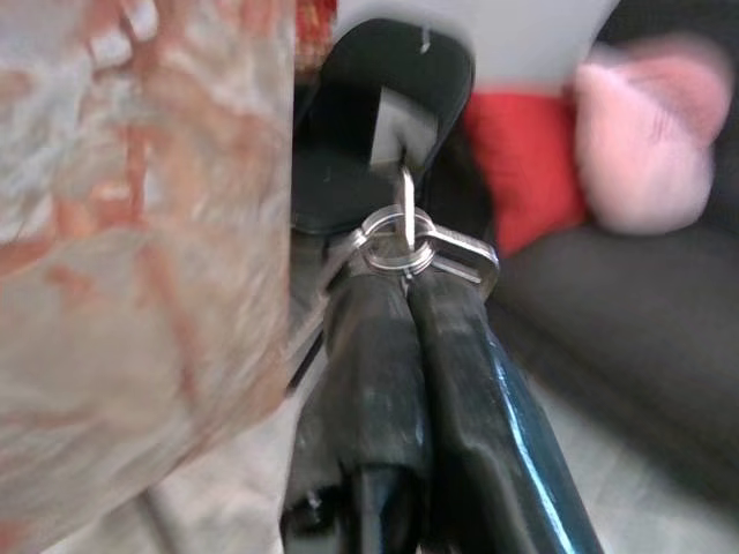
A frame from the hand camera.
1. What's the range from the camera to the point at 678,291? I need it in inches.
33.2 in.
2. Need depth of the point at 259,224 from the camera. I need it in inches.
20.8 in.
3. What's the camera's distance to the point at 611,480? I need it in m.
0.941 m.
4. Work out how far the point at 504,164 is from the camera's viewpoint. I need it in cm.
92.3 cm.
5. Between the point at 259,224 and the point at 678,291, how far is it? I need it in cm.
77.2 cm.
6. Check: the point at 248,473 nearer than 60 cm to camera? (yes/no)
No.
